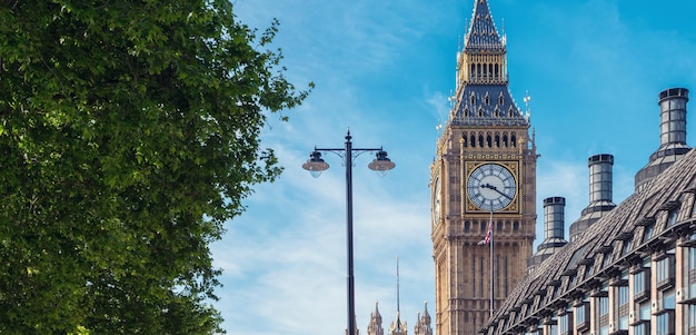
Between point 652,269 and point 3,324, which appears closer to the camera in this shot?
point 3,324

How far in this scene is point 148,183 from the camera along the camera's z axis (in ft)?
90.5

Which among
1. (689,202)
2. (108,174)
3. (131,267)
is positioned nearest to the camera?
(108,174)

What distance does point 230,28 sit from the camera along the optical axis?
88.5ft

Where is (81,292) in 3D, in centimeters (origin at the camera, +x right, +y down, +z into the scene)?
(-533, 249, 2920)

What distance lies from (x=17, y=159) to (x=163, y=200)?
317cm

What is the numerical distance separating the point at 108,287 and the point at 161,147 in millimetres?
11459

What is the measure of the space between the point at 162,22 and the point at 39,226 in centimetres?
454

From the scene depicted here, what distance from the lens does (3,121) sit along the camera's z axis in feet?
82.5

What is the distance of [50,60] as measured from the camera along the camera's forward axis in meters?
24.9

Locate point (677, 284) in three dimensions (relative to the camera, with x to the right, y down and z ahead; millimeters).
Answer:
(16195, 5735, 71625)

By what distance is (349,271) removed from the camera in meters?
33.2

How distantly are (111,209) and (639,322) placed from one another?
55.5 m

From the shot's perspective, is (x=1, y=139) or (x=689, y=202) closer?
(x=1, y=139)

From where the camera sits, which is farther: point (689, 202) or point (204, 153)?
point (689, 202)

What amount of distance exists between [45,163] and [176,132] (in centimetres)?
245

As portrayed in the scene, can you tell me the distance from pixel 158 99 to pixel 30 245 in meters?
3.51

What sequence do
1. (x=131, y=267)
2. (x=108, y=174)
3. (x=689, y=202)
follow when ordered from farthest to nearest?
1. (x=689, y=202)
2. (x=131, y=267)
3. (x=108, y=174)

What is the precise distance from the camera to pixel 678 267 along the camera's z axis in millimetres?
71312

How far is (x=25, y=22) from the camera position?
24.3 metres

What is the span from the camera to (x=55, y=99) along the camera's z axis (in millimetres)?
24609

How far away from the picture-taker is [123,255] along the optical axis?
27.2 m

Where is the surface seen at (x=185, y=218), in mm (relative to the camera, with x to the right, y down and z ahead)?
(-3252, 1021, 29109)
